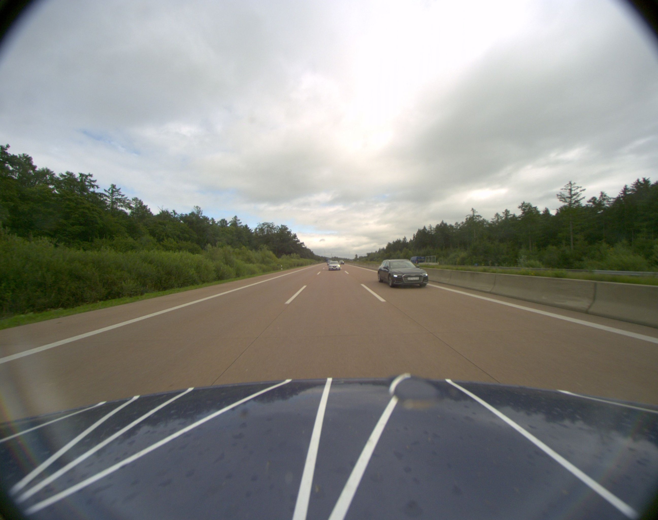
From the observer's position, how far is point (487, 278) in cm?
976

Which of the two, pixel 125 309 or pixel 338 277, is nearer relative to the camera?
pixel 125 309

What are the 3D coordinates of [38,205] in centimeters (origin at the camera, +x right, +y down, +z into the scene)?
(-6642, -1307, 5269)

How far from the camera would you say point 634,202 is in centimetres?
7250

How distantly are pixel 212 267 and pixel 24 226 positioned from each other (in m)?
60.5

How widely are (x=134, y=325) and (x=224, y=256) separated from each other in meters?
28.8

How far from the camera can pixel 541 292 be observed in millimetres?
7242

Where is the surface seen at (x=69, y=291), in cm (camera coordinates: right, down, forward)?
(-1229, 135, 1090)

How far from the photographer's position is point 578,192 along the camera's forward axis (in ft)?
236

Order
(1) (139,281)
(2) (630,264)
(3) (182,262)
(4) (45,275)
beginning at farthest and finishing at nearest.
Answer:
(2) (630,264) → (3) (182,262) → (1) (139,281) → (4) (45,275)

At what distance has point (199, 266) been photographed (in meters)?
23.7

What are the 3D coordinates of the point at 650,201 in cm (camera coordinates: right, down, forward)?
(9428, -1791, 6812)

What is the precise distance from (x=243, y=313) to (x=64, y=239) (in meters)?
84.0

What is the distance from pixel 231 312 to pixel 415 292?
804 centimetres

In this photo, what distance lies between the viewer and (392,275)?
15.6m

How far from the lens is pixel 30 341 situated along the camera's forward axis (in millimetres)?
5370

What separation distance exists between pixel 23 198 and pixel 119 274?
73195mm

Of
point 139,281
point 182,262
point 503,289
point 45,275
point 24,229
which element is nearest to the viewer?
point 503,289

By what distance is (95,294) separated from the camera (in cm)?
1237

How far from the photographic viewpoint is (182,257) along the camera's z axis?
69.2 ft

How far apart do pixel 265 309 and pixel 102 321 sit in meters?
4.84

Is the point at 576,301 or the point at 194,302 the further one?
the point at 194,302

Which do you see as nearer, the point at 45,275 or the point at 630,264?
the point at 45,275
